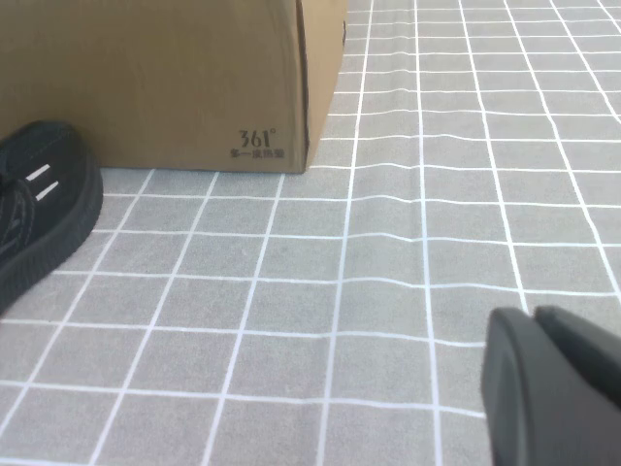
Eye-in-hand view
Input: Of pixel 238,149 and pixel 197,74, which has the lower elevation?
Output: Pixel 238,149
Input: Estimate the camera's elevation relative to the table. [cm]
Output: 22.4 centimetres
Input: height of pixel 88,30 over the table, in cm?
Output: 10.6 centimetres
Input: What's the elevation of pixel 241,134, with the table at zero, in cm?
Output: 3.3 centimetres
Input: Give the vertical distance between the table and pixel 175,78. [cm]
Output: 7.4 centimetres
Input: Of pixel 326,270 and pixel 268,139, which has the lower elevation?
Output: Pixel 326,270
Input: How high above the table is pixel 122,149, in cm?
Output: 1.9 centimetres
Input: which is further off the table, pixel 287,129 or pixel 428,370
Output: Pixel 287,129
